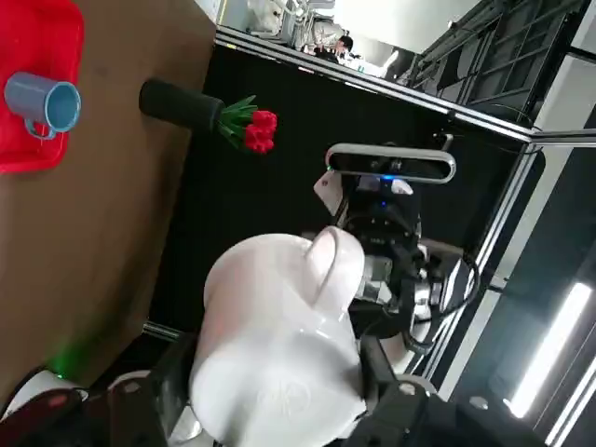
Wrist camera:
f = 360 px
Tell me which of the point at (446, 168) and the white cup @ (274, 344) is more distant from the lens.

point at (446, 168)

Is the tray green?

No, the tray is red.

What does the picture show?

A gripper holds a white mug near a brown table with a blue mug on a red tray and red flowers in a black vase, with another robot arm behind.

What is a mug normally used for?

A mug is normally used for drinking hot drinks such as coffee or tea.

